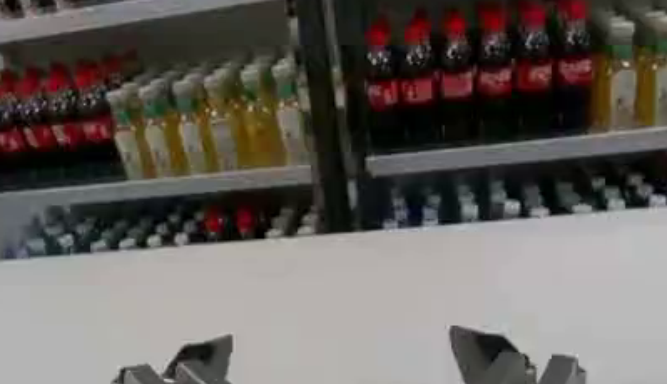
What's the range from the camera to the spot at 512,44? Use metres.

It's roughly 1.042m from the lens.

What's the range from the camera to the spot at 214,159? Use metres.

It's roughly 1.174m from the lens.

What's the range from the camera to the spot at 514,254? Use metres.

It's roughly 0.535m from the lens.

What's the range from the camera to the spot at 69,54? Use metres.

It's roughly 1.425m from the lens.

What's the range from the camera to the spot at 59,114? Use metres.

It's roughly 1.193m from the lens.

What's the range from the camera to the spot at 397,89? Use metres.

It's roughly 1.075m from the lens.

